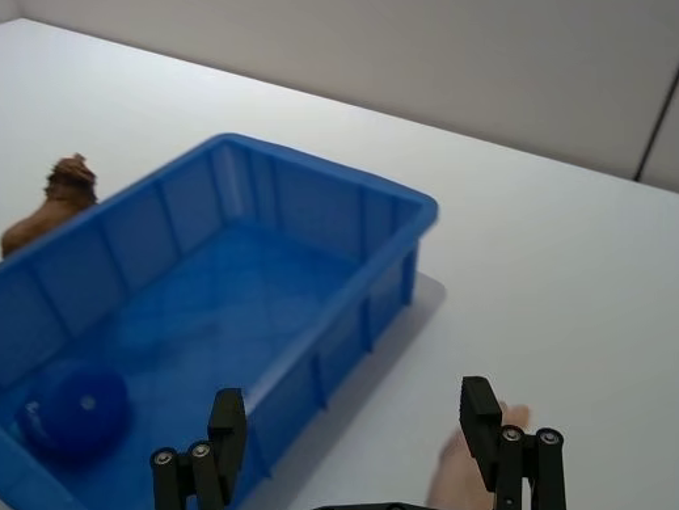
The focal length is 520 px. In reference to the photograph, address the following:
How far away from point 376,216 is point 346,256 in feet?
0.160

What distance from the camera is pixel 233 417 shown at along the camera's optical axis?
0.521 ft

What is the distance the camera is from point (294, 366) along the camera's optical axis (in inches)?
8.61

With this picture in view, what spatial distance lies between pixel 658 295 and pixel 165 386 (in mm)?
318

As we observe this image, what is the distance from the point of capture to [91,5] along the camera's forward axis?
73.8cm

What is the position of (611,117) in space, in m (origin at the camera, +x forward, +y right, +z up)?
(0.431, 0.227, 0.115)

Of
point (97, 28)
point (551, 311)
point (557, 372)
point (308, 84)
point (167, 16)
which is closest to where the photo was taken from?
point (557, 372)

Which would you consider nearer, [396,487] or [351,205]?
[396,487]

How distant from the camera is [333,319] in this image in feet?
0.777

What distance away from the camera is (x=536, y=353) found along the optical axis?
0.307 meters

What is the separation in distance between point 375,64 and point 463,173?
0.528ft

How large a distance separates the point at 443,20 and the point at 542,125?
13.0 cm

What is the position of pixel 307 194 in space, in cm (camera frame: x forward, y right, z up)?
(35.4, -2.2, 4.1)

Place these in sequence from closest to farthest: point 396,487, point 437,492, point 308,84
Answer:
point 437,492
point 396,487
point 308,84

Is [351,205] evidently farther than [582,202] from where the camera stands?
No

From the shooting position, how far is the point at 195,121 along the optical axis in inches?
21.70

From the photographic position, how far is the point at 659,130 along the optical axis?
0.416 metres

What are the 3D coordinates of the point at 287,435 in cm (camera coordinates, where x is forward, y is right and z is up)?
(25.4, -2.6, -9.0)

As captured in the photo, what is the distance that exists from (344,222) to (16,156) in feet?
1.225

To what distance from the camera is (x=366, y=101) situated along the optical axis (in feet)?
1.844

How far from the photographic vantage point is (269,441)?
0.780 feet

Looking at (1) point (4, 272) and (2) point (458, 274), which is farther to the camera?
(2) point (458, 274)

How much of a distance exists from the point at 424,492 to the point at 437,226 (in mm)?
213
